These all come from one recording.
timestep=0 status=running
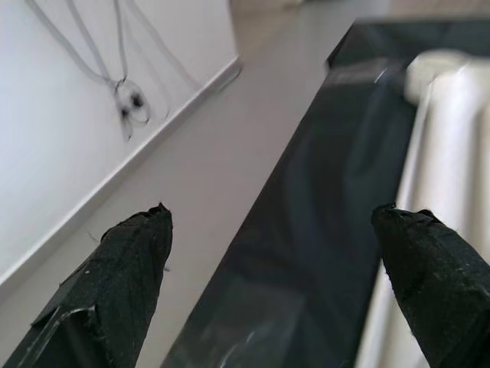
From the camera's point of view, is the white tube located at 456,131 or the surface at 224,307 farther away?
white tube located at 456,131
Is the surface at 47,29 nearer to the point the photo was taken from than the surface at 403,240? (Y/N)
N
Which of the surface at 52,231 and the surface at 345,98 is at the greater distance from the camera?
surface at 52,231
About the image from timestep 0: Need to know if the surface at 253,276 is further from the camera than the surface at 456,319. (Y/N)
Y
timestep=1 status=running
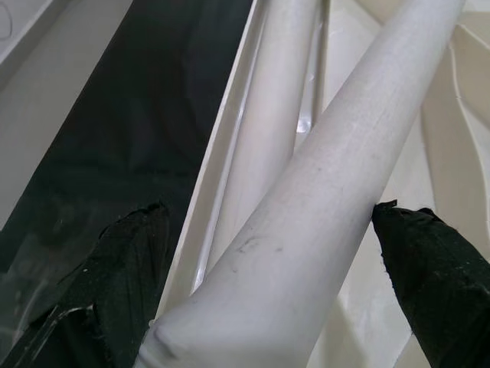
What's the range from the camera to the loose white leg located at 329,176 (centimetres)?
9.9
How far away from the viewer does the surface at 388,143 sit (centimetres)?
11.1
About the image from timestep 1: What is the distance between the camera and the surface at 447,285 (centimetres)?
6.6
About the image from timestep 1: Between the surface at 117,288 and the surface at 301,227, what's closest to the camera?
surface at 117,288
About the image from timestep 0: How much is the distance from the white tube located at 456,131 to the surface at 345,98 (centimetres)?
14.0
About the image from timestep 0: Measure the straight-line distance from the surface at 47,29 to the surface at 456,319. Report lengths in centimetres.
126.4
